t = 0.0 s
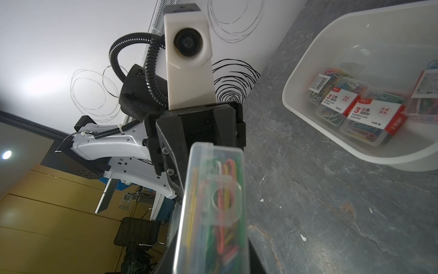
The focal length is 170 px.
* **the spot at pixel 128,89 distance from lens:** 20.4 cm
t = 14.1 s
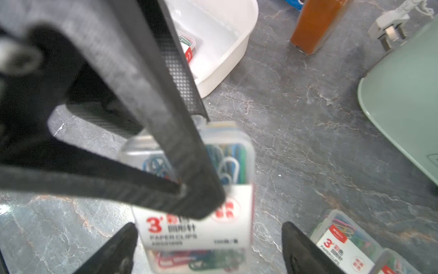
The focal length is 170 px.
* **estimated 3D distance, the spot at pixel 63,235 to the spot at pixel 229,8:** 39.0 cm
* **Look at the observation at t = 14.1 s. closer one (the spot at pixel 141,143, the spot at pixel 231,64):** The spot at pixel 141,143
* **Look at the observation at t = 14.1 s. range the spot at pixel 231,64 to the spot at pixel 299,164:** 15.6 cm
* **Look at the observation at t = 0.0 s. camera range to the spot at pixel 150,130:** 16.4 cm
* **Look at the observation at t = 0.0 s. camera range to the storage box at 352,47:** 30.9 cm
